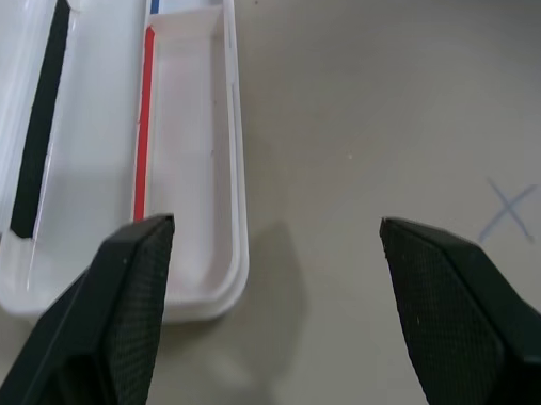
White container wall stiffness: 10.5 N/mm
[request] From the camera, how far is point (x=192, y=42)? [cm] Say it as you would aloud.
[reply] twenty centimetres
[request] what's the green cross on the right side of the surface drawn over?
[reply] The cross isn't green, it's blue, and it's drawn on the plain greyish-beige surface.
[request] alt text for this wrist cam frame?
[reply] A white plastic container with coloured strips sits on a plain surface, seen between two black gripper fingers.
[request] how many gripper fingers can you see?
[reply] Two gripper fingers are visible.
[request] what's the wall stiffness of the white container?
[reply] 10.5 N/mm
[request] Work out which of point (x=62, y=23) and point (x=276, y=326) is closer to the camera.
[reply] point (x=276, y=326)
[request] Who is nearer to the camera, the point located at (x=113, y=139) or point (x=283, y=7)?
[reply] the point located at (x=113, y=139)
